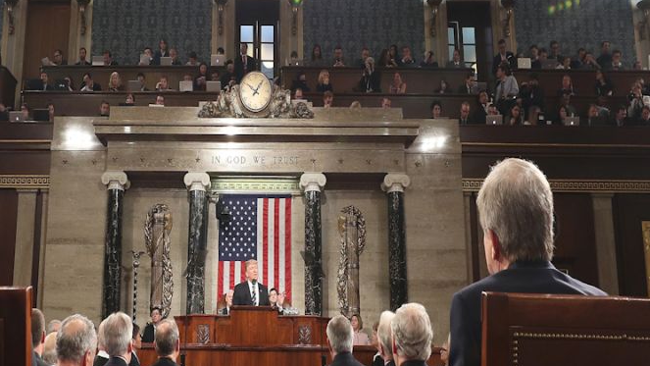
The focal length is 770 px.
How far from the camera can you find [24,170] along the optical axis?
404 inches

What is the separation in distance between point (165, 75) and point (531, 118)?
18.6ft

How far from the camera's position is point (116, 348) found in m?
3.74

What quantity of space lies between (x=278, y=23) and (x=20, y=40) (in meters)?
4.73

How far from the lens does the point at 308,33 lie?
14.1m

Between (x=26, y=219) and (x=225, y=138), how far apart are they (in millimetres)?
2984

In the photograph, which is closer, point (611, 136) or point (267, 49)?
point (611, 136)

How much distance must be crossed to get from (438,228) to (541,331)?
8.71m

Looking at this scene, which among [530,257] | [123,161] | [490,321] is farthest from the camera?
[123,161]

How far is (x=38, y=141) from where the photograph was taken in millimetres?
10235

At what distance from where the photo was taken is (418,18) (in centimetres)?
1439

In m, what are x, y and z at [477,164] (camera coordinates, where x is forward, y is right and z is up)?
(10.79, 2.06, 0.25)

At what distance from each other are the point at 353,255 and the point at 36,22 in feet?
25.6

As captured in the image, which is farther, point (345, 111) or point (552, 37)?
point (552, 37)

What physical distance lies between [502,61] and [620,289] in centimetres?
394

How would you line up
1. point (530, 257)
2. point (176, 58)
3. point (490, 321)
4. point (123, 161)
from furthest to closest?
1. point (176, 58)
2. point (123, 161)
3. point (530, 257)
4. point (490, 321)

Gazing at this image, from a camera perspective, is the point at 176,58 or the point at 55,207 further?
the point at 176,58

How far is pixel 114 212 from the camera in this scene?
982 centimetres

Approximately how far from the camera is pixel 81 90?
1116 centimetres

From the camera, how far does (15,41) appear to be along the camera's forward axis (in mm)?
13632

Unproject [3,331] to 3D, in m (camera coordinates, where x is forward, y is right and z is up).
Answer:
(1.61, -0.70, -0.32)

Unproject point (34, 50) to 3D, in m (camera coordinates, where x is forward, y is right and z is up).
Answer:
(13.76, -5.32, 2.43)

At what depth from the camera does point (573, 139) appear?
35.7 ft
